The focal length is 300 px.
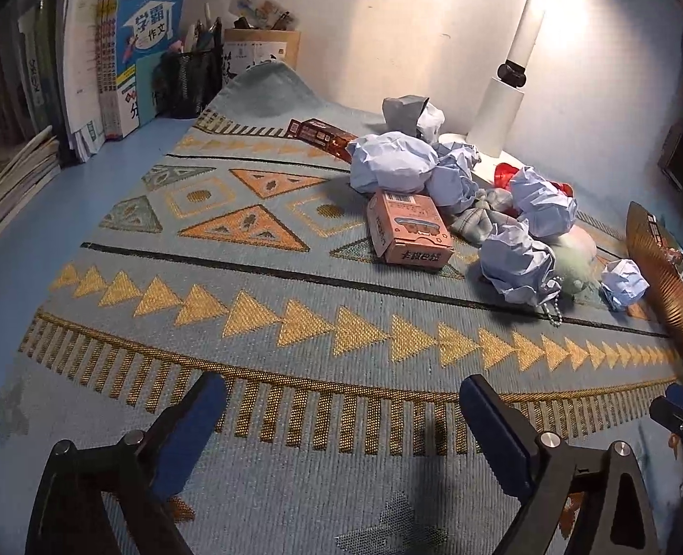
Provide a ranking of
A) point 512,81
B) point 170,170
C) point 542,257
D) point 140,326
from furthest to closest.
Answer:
point 512,81, point 170,170, point 542,257, point 140,326

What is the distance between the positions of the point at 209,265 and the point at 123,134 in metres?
0.287

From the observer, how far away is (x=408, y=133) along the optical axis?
0.314m

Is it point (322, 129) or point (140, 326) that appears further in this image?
point (322, 129)

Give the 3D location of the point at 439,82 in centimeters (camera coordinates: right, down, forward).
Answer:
(13.8, -27.8, 33.6)

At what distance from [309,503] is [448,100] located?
1.527 ft

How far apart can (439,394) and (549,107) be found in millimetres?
471

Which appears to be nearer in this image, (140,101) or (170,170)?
(170,170)

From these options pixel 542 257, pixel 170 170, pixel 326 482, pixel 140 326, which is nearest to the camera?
pixel 326 482

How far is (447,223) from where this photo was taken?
0.723 ft

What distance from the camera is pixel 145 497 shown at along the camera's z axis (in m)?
0.041

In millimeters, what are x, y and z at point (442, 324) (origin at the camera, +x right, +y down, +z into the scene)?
(56, 25, 155)

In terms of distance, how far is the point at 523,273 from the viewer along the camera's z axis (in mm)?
153

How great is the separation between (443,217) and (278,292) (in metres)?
0.147

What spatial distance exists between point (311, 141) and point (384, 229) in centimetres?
16.2

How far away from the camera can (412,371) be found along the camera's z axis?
0.134 metres

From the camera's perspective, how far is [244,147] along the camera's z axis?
0.858 ft

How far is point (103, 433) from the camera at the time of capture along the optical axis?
0.084 m

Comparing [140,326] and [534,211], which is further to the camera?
[534,211]

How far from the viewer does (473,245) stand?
0.692ft

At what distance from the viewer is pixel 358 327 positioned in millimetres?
146

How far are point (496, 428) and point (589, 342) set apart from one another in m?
0.168

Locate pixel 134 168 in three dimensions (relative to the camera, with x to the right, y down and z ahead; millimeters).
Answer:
(-199, -109, 221)
